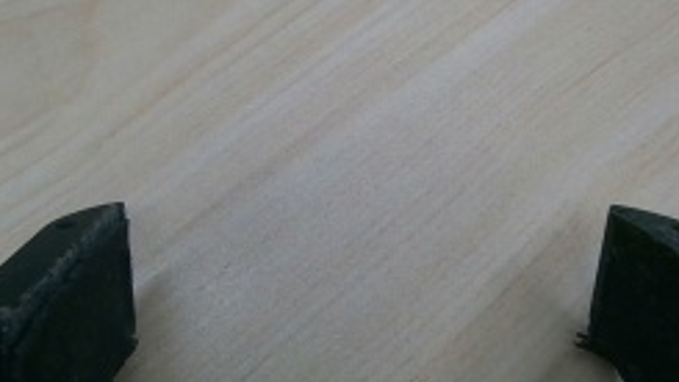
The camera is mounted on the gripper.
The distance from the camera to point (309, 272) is 4.5 inches.
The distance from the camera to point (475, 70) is 5.4 inches.
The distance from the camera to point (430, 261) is 4.6 inches.
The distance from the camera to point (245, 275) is 4.5 inches.
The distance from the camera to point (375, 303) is 4.4 inches.
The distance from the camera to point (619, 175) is 5.0 inches.
